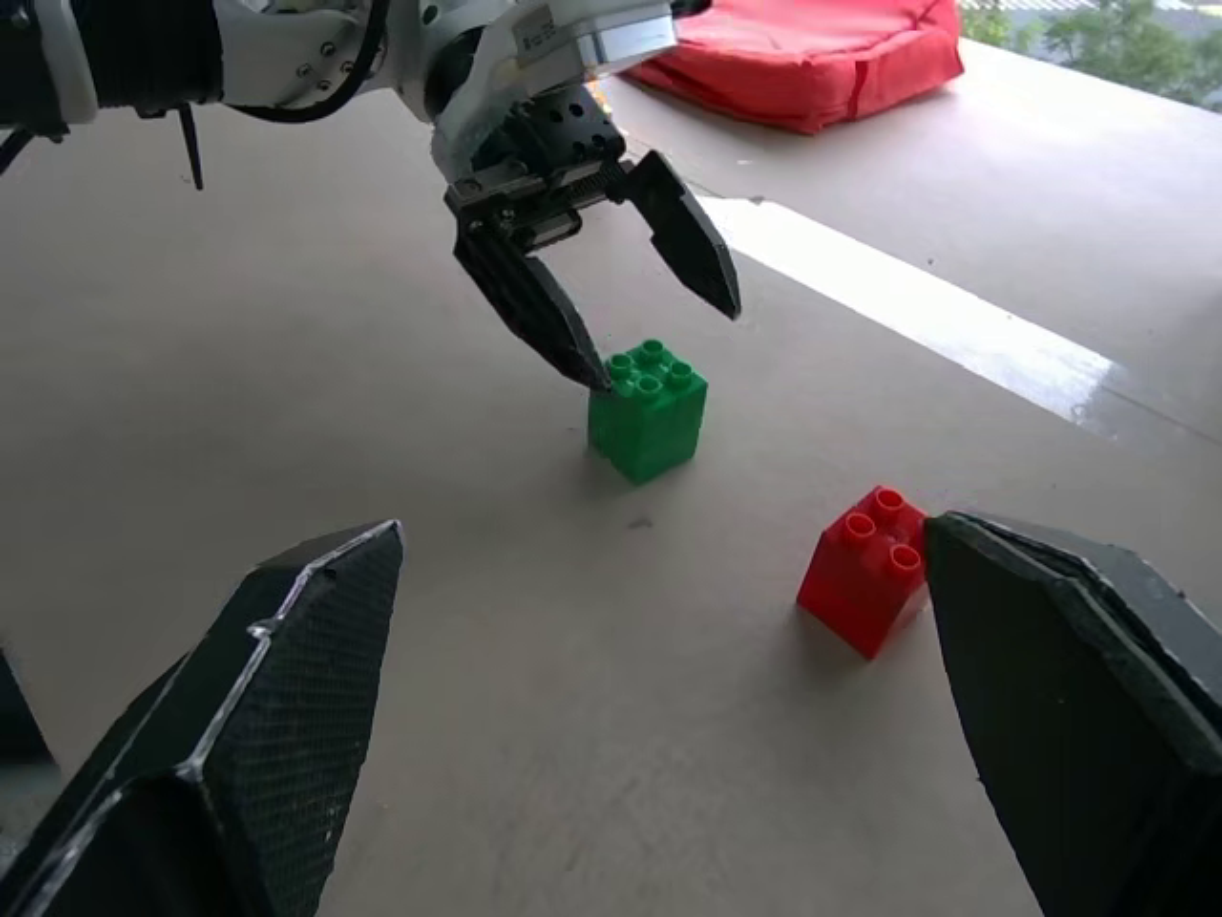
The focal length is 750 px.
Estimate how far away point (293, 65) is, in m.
0.264
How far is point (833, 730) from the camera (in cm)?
21.2
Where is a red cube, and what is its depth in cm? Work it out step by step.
Location: (869, 570)
Endpoints: (828, 627), (919, 509)
Span in the image = sqrt((919 - 828)^2 + (627 - 509)^2) = 149 px
Physical span ≈ 4.6 cm
Depth = focal length * physical span / span in the image = 750 * 4.6 / 149 = 23.2 cm
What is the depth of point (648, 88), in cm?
53.5
